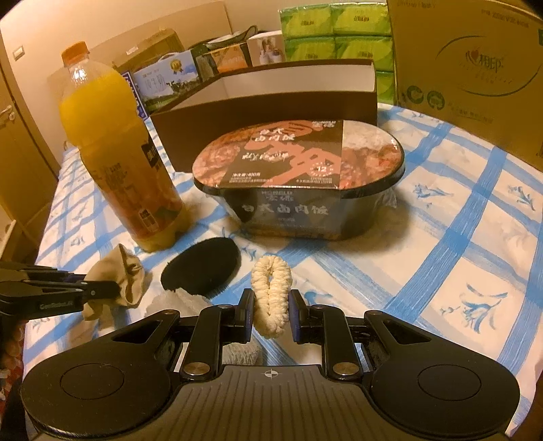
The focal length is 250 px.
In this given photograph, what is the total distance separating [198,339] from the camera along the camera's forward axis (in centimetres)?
7.0

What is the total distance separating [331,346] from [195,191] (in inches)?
13.53

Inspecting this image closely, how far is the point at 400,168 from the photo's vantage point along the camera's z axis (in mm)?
186

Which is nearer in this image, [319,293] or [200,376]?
[200,376]

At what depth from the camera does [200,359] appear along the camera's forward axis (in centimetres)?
6.1

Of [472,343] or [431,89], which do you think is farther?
[431,89]

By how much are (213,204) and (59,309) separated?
9.34 inches

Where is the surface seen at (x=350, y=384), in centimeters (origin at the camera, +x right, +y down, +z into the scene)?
(1.9, 3.6, 5.1)

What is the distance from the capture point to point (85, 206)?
0.443m

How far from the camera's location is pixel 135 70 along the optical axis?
1.090 m

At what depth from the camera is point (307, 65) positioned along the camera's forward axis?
16.59 inches

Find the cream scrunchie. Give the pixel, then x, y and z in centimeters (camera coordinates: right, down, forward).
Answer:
(272, 295), at (0.1, 3.2, 13.2)

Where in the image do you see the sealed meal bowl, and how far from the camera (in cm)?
(302, 183), 19.0 cm

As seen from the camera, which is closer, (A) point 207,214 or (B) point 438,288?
(B) point 438,288

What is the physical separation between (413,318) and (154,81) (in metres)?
1.008

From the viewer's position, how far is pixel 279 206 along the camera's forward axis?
0.722 feet

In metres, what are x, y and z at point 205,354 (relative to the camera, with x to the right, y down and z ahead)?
(-0.018, 0.033, 0.063)

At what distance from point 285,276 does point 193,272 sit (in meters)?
0.137

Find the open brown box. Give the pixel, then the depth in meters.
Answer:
[272,98], 0.269 meters

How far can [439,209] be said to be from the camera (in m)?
0.245

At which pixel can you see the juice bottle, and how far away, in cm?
(119, 153), 21.6 cm
